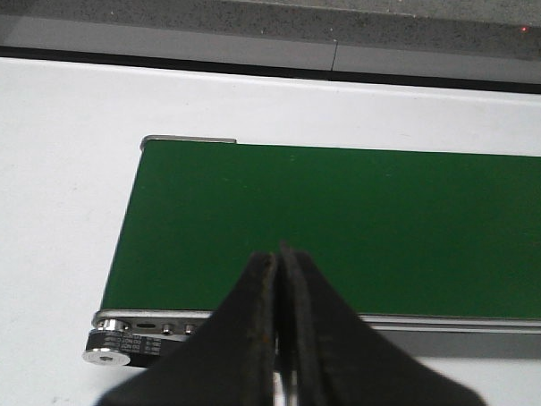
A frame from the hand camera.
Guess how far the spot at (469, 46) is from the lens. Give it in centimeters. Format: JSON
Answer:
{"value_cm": 50.0}
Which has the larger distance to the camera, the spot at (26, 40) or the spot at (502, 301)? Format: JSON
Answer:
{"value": "spot at (26, 40)"}
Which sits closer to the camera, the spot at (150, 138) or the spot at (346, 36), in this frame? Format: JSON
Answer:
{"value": "spot at (150, 138)"}
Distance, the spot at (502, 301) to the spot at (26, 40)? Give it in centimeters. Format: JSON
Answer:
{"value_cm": 56.3}
